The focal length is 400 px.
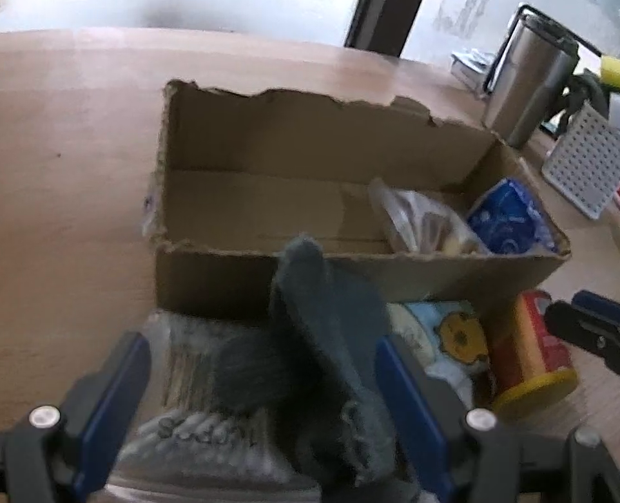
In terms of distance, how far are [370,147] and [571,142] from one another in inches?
11.89

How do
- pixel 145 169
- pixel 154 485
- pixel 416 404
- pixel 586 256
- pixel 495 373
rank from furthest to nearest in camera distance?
1. pixel 586 256
2. pixel 145 169
3. pixel 495 373
4. pixel 154 485
5. pixel 416 404

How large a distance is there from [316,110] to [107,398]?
8.41 inches

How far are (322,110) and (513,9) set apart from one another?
1.926 ft

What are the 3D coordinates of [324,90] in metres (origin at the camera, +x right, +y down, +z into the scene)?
(0.019, -0.174, 0.406)

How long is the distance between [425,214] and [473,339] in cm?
7.9

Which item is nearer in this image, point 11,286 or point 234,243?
point 11,286

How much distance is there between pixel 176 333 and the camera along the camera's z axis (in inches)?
6.42

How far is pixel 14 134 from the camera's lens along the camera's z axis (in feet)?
0.77

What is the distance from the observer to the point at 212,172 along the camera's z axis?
10.28 inches

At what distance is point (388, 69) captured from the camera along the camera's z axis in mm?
507

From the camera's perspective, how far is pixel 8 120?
0.794ft

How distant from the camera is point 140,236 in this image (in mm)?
219

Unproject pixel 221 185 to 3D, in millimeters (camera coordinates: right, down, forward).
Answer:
(-59, -44, 257)

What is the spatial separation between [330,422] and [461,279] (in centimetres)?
10.6

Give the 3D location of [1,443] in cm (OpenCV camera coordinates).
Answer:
(-6.5, 4.3, 5.9)

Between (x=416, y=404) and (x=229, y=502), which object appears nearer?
(x=416, y=404)

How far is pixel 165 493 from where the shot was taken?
0.13 metres

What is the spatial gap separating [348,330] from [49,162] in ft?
0.76

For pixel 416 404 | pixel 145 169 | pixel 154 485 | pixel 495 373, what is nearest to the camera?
pixel 416 404

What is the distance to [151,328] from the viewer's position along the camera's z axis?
0.562 feet

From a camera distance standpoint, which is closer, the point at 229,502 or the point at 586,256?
the point at 229,502

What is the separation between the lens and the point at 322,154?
273mm
